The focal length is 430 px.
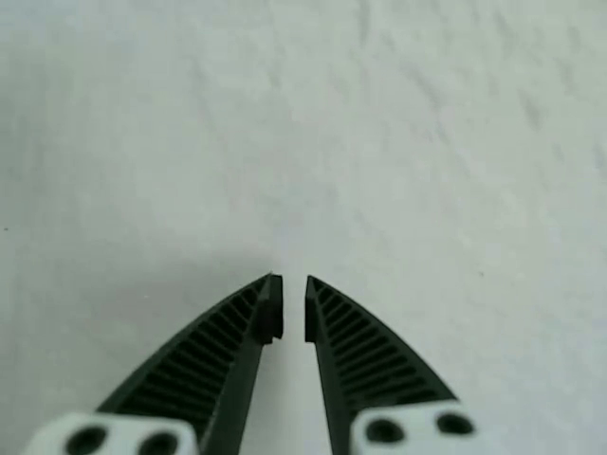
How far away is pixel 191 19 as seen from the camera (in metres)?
0.156

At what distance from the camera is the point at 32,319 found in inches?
5.58

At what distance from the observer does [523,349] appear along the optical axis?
136 mm

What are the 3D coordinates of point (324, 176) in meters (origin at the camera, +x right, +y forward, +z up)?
(0.007, 0.146, 0.018)

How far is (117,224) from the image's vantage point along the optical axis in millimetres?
145

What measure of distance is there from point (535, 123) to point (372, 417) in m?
0.121

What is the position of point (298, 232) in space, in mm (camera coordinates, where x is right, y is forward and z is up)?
(-2, 143, -2)

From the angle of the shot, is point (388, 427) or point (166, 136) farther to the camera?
point (166, 136)

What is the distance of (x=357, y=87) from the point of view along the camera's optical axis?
15.0cm

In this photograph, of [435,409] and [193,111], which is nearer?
[435,409]

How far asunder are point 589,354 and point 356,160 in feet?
0.317

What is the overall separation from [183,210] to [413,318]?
0.277 ft

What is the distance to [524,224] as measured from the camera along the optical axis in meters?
0.142

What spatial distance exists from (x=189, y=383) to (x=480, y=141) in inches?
4.69

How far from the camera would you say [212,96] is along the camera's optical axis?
0.496ft

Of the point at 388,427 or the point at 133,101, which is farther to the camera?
the point at 133,101

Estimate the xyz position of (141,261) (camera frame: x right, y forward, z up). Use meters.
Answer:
(-0.054, 0.143, -0.011)

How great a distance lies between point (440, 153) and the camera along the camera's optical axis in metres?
0.146

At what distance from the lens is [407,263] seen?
141mm

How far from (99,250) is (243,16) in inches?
3.81
